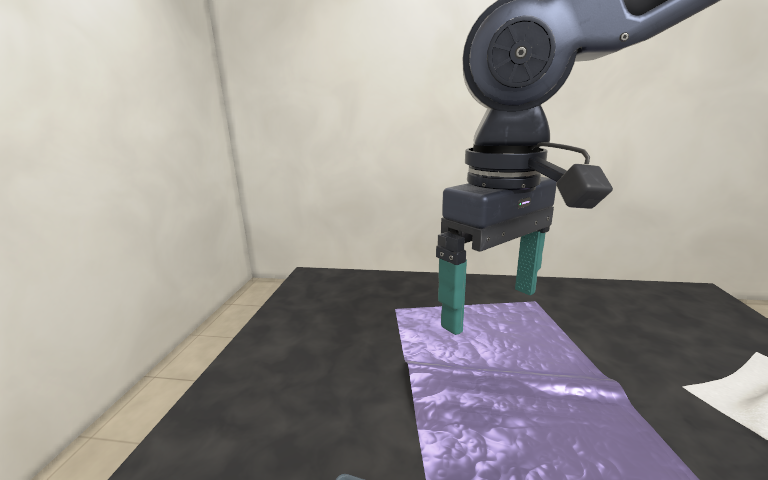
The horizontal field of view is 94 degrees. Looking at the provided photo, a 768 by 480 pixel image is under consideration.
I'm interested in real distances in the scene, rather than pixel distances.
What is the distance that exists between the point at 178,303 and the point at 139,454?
1544 mm

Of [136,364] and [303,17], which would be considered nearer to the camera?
[136,364]

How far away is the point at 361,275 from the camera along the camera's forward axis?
0.73m

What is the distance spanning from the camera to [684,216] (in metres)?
1.90

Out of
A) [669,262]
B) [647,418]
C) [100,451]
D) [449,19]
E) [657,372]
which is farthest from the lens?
[669,262]

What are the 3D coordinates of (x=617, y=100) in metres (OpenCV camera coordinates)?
(1.135, -0.678, 1.759)

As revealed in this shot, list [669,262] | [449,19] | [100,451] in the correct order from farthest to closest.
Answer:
[669,262], [449,19], [100,451]

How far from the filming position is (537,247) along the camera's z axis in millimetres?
384

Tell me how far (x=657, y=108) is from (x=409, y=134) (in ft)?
3.94

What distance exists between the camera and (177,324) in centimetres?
170.8

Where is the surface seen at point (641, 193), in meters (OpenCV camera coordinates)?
(1.344, -0.243, 1.887)

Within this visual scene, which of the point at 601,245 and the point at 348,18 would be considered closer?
the point at 348,18

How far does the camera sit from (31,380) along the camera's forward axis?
1090mm

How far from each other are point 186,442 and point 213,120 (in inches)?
75.71

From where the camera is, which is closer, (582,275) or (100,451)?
(100,451)

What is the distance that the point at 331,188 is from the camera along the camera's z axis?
83.22 inches

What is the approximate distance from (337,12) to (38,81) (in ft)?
4.13

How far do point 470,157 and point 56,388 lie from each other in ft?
4.97

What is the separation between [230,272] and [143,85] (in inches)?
41.80

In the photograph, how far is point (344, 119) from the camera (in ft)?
6.46

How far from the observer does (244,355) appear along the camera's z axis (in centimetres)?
49.6

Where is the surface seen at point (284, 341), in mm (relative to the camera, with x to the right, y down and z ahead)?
(-144, 147, 524)

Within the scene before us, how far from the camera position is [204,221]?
6.192 feet
